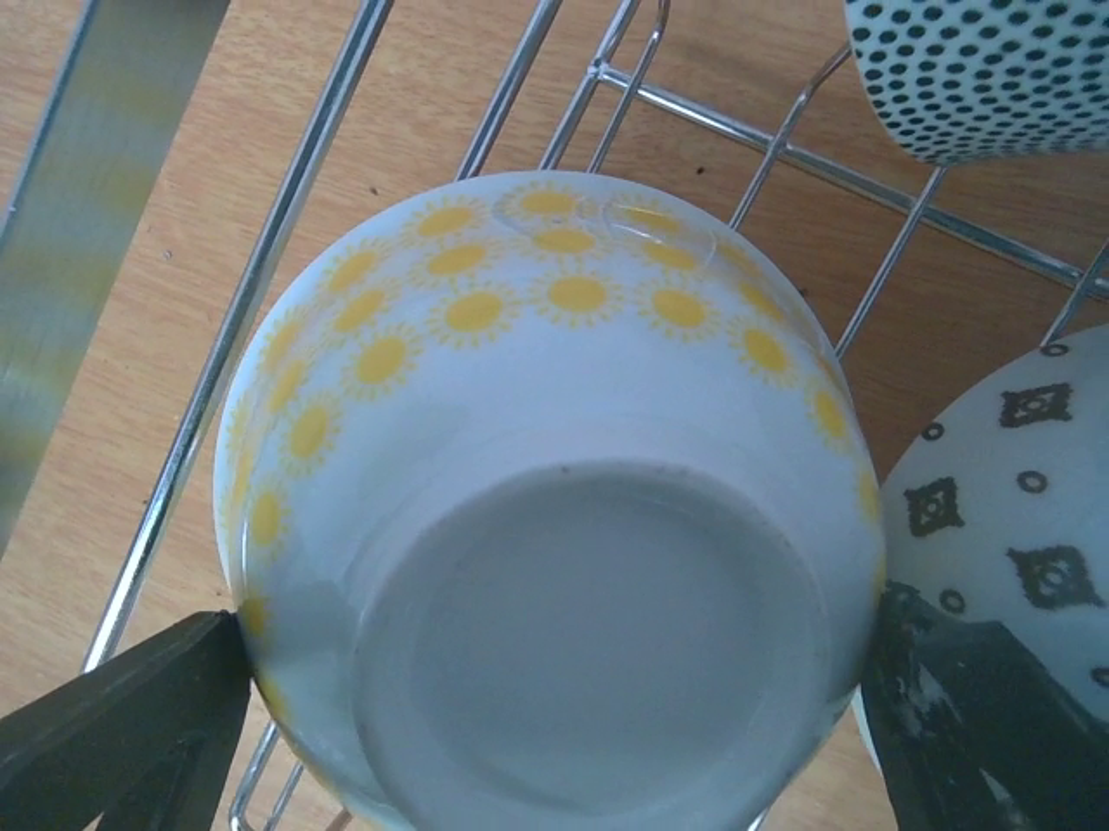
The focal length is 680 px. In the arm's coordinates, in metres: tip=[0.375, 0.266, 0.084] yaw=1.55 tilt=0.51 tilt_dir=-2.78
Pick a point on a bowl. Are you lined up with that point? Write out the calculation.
Bowl: at (555, 520)
Going straight down, the gripper lands at: (553, 651)
Error right in the picture ≈ 0.006 m
Error up in the picture ≈ 0.022 m
Picture right, in the arm's axes = (cos(yaw), sin(yaw)) = (cos(1.55), sin(1.55)) = (0.021, 1.000)
Picture up, in the arm's axes = (-sin(yaw), cos(yaw)) = (-1.000, 0.021)
Move = error right × picture right + error up × picture up = 0.006 × (0.021, 1.000) + 0.022 × (-1.000, 0.021) = (-0.022, 0.006) m
Target = tip + move = (0.375, 0.266) + (-0.022, 0.006) = (0.353, 0.272) m
Length of the move = √((-0.022)² + 0.006²) = 0.023 m
Lined up (within 0.02 m)? 0.023 ≥ 0.02, so no
